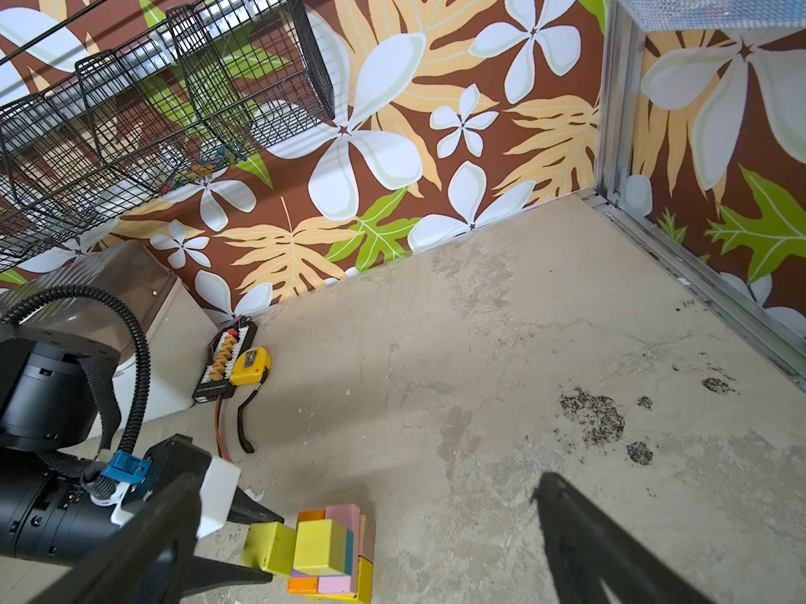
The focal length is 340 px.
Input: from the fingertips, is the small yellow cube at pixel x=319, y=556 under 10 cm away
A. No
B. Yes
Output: A
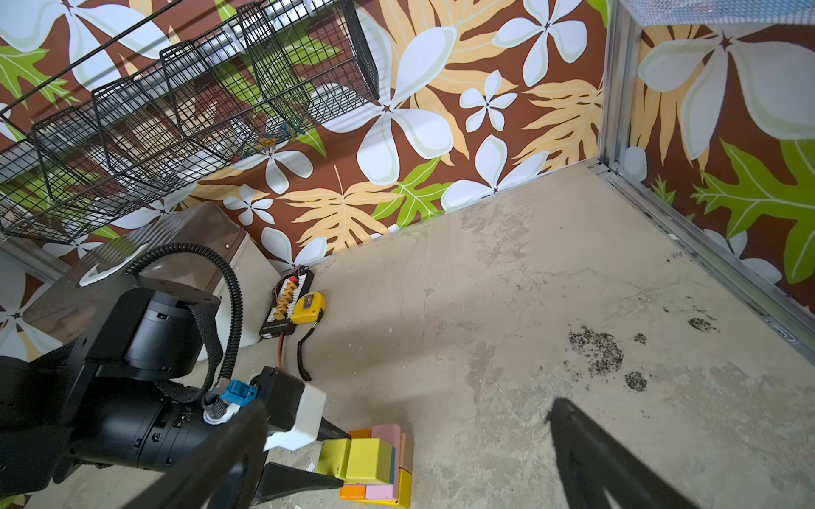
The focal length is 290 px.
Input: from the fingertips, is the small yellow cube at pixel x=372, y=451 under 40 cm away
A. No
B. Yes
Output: B
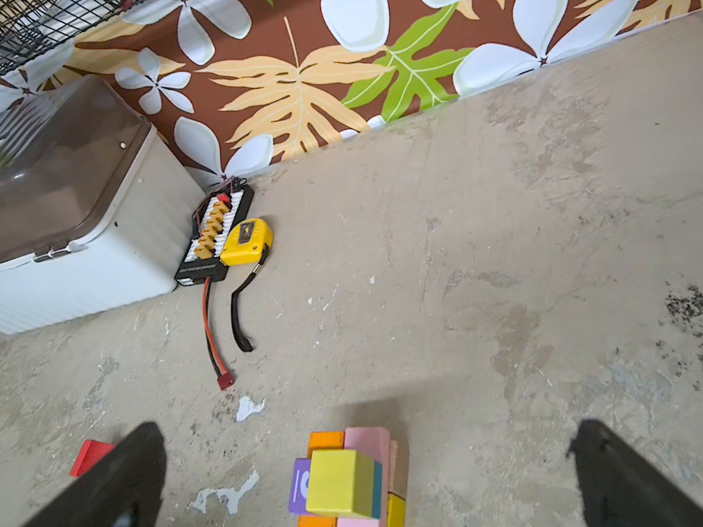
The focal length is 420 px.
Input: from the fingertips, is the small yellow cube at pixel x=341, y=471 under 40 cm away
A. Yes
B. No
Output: A
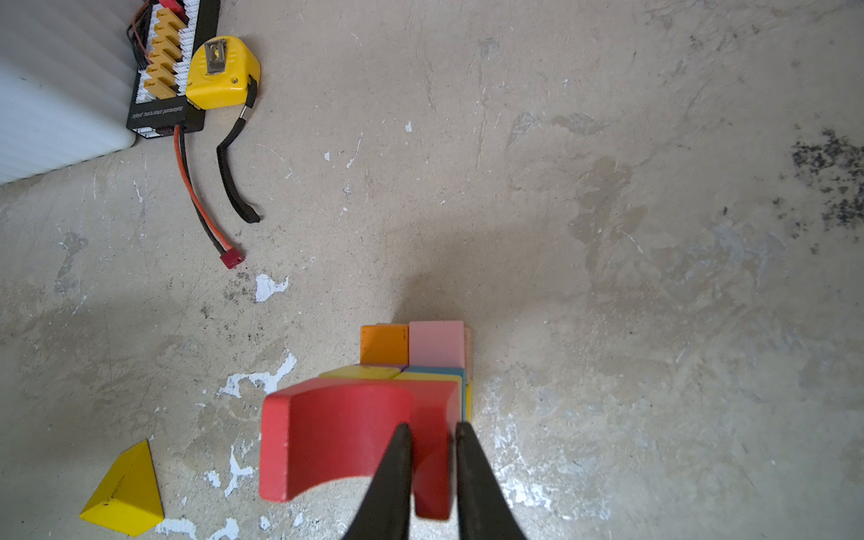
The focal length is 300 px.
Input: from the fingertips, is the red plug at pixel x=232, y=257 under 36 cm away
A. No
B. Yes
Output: B
